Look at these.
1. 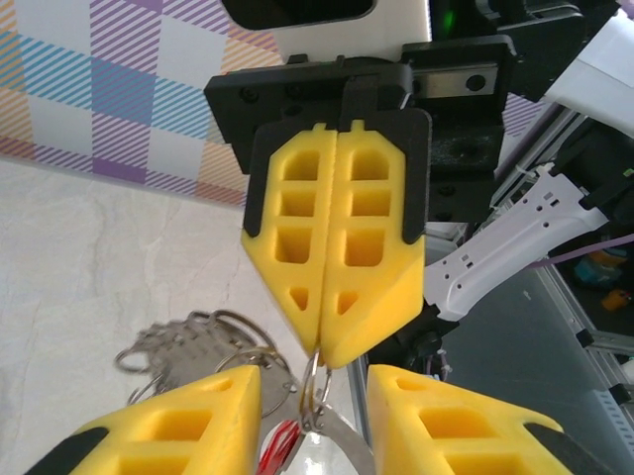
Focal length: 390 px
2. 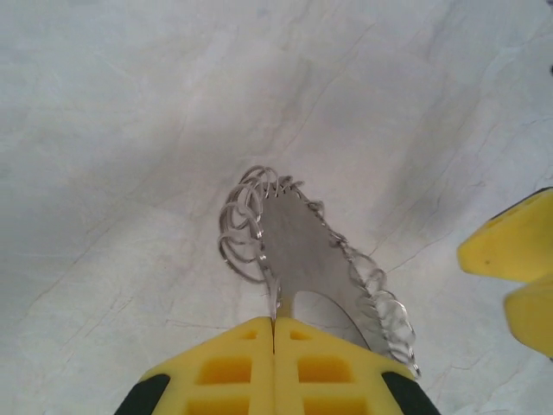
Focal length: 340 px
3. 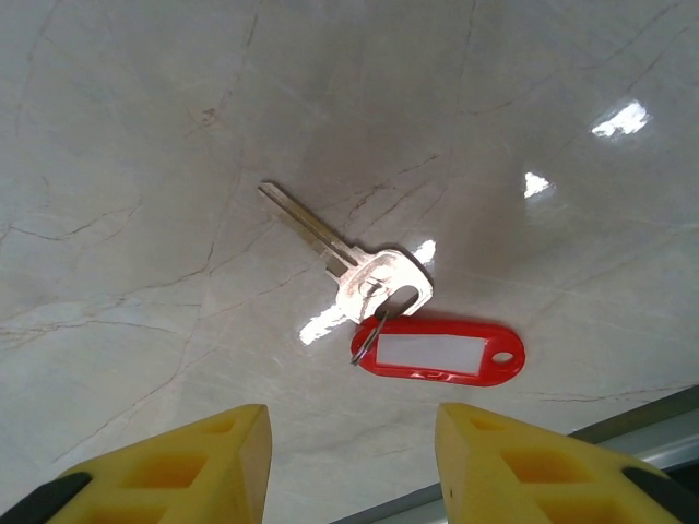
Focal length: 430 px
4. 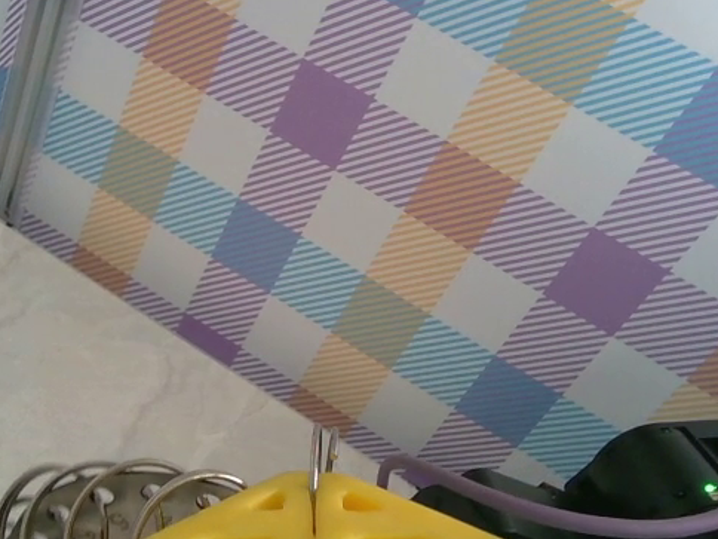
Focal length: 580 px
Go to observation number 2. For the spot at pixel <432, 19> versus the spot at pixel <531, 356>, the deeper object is the spot at pixel <432, 19>.
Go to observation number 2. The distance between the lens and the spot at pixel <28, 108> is 7.8 in.
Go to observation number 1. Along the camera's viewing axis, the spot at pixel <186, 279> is 21.4 in out.
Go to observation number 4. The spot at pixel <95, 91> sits 27.1 in from the camera.
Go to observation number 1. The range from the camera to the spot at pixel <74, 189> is 22.8 in.
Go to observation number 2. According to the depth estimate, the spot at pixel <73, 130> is 8.0 in from the camera.
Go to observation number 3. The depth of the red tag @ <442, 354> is 4.7 in.
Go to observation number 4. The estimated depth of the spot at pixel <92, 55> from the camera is 26.6 in.
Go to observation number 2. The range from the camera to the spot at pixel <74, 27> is 8.5 in.
